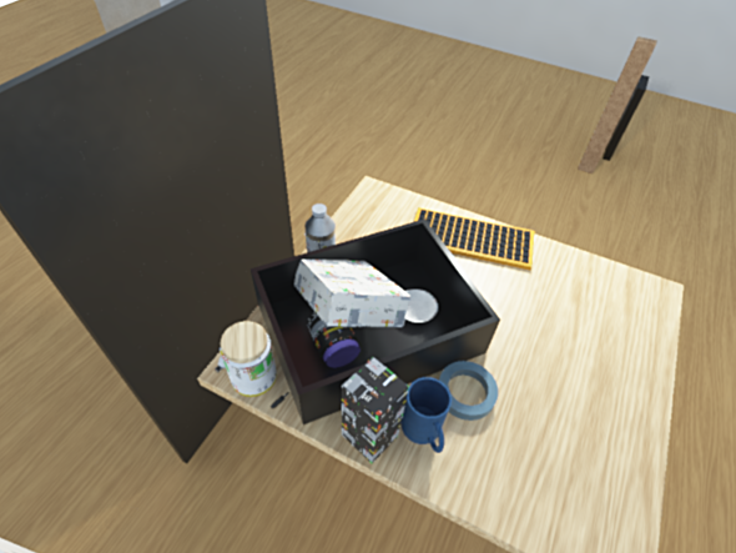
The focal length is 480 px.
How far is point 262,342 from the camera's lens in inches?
32.58

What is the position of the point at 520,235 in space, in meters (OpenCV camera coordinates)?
(0.381, -0.102, 1.200)

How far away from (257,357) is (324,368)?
0.566 feet

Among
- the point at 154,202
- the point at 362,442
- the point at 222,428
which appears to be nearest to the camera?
the point at 362,442

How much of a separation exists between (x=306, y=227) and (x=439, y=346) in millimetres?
393

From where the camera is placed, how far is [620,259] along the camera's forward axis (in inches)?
93.48

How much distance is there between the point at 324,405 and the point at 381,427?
0.499ft

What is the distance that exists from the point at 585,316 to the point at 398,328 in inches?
16.50

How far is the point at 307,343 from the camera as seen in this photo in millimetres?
985

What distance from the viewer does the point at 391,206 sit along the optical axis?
127.7 centimetres

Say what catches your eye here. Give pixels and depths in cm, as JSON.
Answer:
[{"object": "bottle", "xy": [319, 229], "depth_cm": 102.8}, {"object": "mug", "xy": [430, 405], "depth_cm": 88.7}, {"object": "box", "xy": [351, 293], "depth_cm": 83.6}]

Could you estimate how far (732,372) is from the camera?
6.492ft

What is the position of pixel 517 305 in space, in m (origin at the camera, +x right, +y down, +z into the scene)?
(0.334, 0.065, 1.077)

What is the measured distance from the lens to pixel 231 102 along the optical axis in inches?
45.65

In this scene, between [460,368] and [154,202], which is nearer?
[460,368]

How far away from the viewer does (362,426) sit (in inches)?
29.82

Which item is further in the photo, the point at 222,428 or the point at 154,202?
the point at 222,428

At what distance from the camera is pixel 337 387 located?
2.695ft
